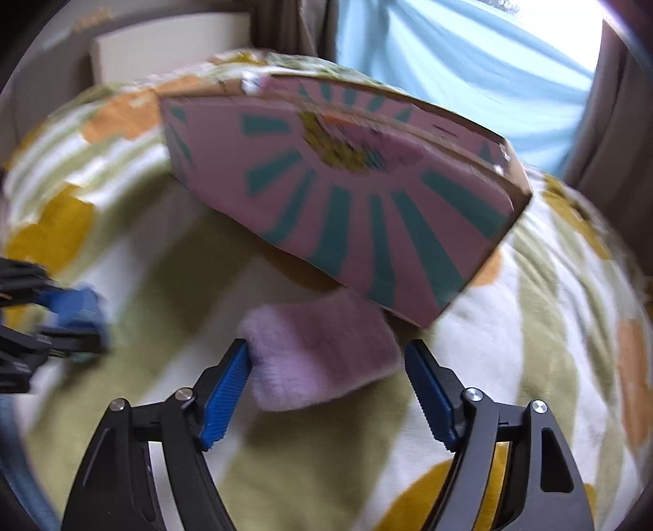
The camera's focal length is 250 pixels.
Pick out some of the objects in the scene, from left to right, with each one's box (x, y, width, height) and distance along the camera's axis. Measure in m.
1. pink cardboard box: [160, 87, 370, 239]; 0.108 m
2. pink fuzzy cloth: [240, 288, 162, 123]; 0.113 m

